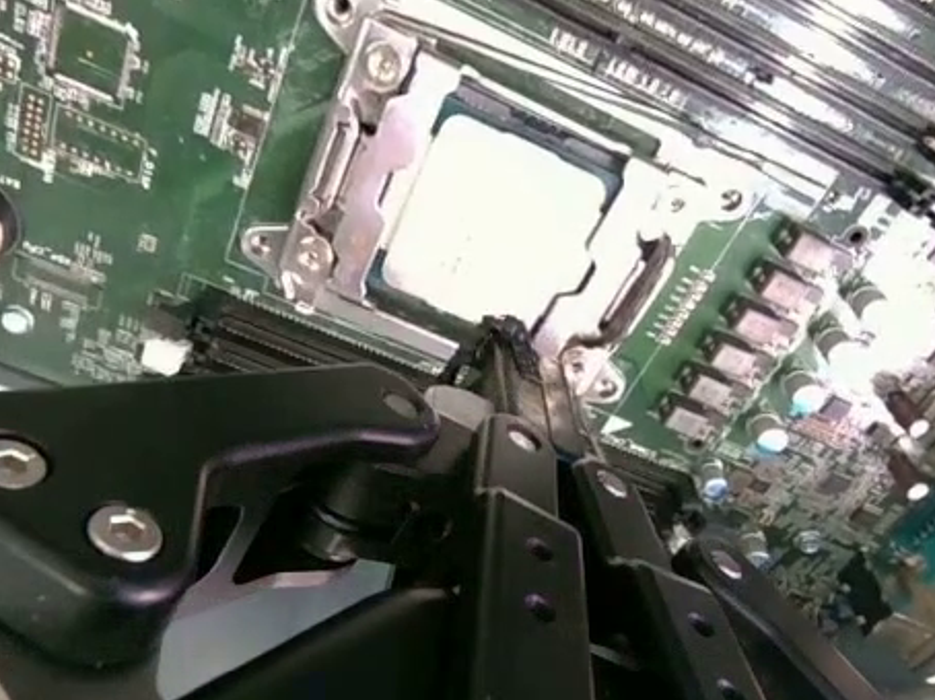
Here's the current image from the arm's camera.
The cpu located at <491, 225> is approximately 4.3 cm in width.
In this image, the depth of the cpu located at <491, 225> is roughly 18.2 cm.
